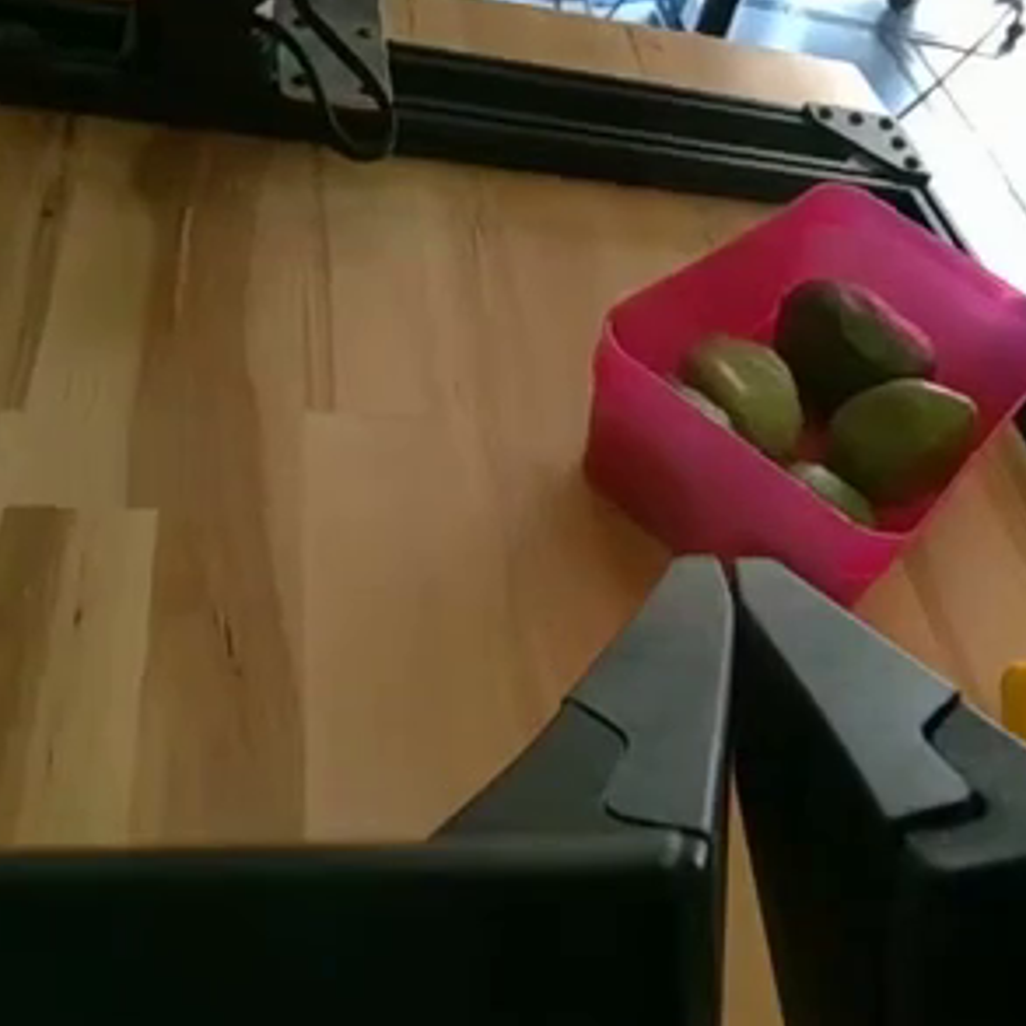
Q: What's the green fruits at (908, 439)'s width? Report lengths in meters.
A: 0.049
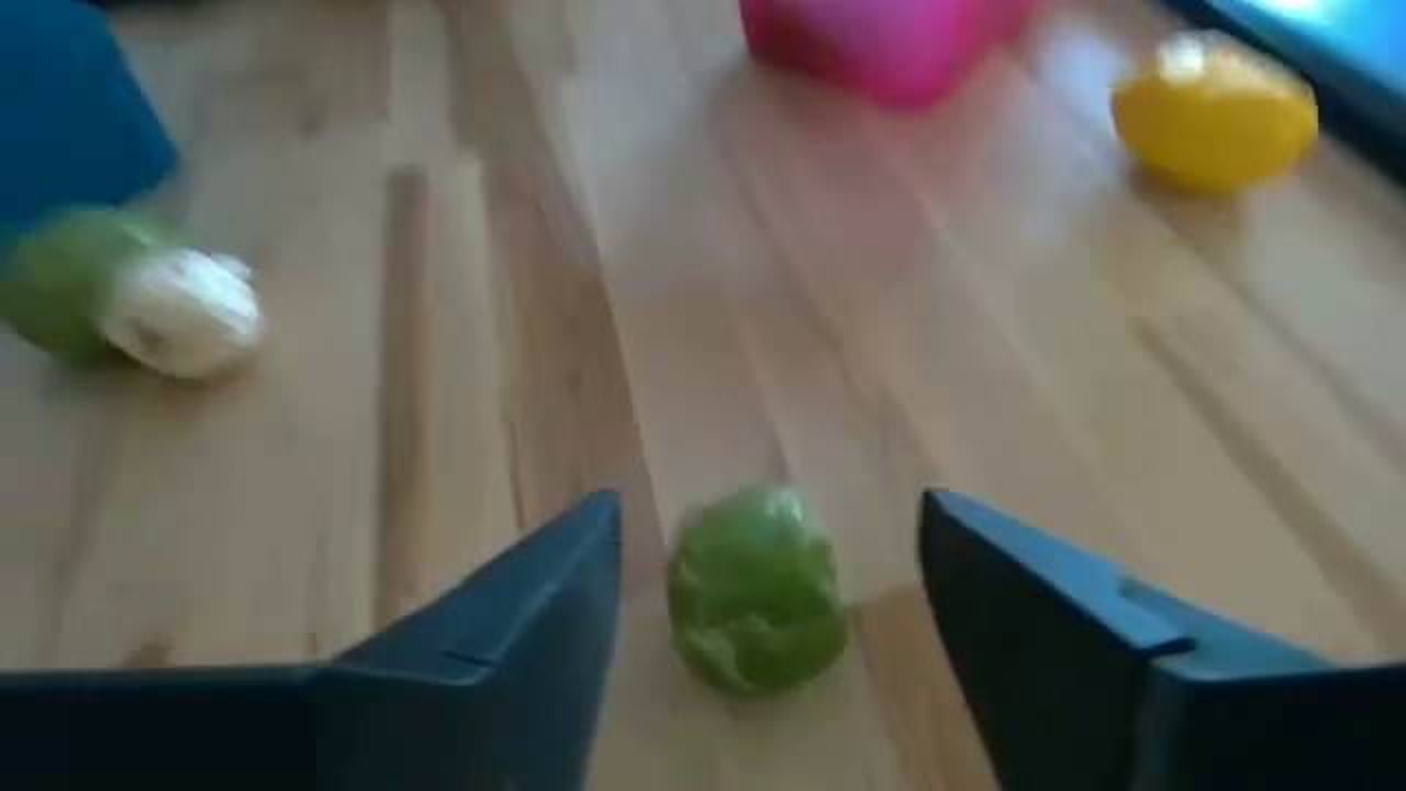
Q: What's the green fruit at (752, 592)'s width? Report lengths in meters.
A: 0.040
